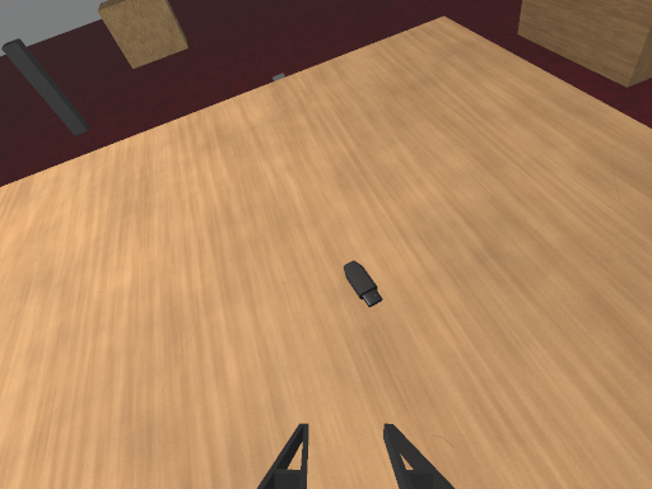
Q1. what depth is pixel column 297, row 208 at
A1. 25.2 centimeters

Q2. What's the distance from my viewpoint to pixel column 465, row 102?
A2. 28.5 centimeters

Q3. How far does the camera sit from the plug located at column 362, row 283?
A3. 19.5 centimeters

Q4. ok so pixel column 201, row 392 and pixel column 280, row 116, which one is further away from the camera in this shot
A4. Pixel column 280, row 116

Q5. How much distance separates the camera from pixel column 485, row 336?
A5. 17.0 centimeters

Q6. Give me the range from the camera to pixel column 217, row 390.
A6. 18.3 centimeters

Q7. Can you estimate how far pixel column 399, row 124 is from the plug located at column 362, row 283?
A7. 14.8 centimeters

